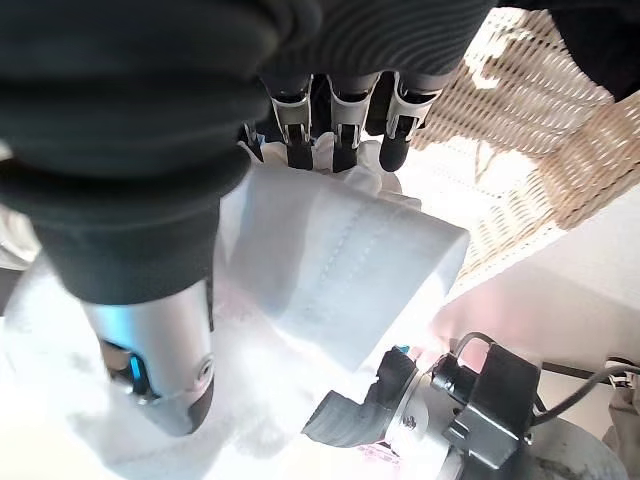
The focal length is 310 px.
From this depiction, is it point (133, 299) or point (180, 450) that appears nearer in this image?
point (133, 299)

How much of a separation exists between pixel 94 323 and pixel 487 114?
15.20 inches

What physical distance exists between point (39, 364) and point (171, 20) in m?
0.127

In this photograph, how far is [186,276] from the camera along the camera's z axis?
68 millimetres

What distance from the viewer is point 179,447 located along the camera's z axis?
4.54 inches

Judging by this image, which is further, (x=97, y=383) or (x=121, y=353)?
(x=97, y=383)

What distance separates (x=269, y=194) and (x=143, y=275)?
0.066 m

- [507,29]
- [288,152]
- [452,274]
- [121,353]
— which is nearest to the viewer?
[121,353]

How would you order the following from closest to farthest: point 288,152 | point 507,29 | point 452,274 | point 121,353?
point 121,353, point 452,274, point 288,152, point 507,29

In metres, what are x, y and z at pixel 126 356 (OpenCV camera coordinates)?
(-0.042, 0.024, 0.075)

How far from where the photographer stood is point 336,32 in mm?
69

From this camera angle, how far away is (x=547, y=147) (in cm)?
33.7

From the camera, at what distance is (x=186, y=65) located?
1.81 inches

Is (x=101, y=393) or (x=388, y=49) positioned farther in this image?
(x=101, y=393)

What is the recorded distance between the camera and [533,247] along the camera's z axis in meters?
0.329

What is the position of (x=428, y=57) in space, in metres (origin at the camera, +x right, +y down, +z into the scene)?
(0.032, -0.051, 0.082)

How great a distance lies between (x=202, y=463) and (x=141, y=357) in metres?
0.065

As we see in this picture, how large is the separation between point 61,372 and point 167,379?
6.3 cm

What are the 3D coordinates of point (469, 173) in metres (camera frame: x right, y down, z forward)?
(0.196, -0.097, 0.377)

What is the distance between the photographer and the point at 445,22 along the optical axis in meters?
0.072

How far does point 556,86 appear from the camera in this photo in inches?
11.63

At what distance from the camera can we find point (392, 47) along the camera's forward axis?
3.00 inches

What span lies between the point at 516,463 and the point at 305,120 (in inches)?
9.04
